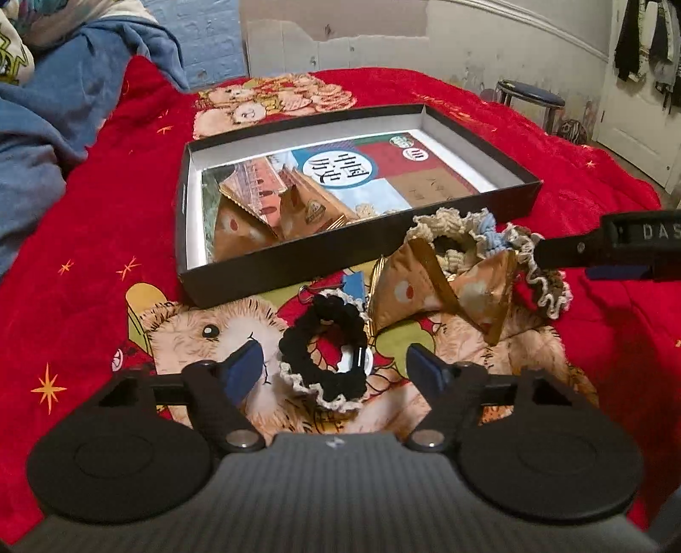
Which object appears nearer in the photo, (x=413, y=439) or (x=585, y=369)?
(x=413, y=439)

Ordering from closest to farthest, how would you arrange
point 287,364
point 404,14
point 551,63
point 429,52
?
1. point 287,364
2. point 404,14
3. point 429,52
4. point 551,63

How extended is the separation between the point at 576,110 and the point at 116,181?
8.780 feet

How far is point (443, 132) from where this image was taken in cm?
36.7

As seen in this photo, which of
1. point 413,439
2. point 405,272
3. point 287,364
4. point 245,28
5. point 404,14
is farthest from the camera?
point 404,14

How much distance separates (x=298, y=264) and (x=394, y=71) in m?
0.705

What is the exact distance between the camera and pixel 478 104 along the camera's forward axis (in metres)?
0.543

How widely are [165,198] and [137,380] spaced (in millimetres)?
273

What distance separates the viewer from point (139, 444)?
50 mm

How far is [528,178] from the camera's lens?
0.863 ft

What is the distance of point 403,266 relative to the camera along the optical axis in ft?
0.594

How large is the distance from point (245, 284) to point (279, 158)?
186mm

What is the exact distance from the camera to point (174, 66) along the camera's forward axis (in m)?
0.562

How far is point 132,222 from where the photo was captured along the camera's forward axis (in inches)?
10.58

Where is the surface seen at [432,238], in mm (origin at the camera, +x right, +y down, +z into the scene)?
(67, -23, 215)

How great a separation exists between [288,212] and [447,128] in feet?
0.862

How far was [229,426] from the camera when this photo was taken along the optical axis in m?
0.064

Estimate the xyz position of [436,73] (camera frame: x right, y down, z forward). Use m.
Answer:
(0.413, -0.821, 1.090)

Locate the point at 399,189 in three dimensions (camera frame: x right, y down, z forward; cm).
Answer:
(6.0, -7.8, 29.2)

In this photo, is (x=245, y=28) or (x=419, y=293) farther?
(x=245, y=28)

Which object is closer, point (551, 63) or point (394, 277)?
point (394, 277)

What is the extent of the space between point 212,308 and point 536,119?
2.090 meters

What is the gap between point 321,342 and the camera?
0.612ft
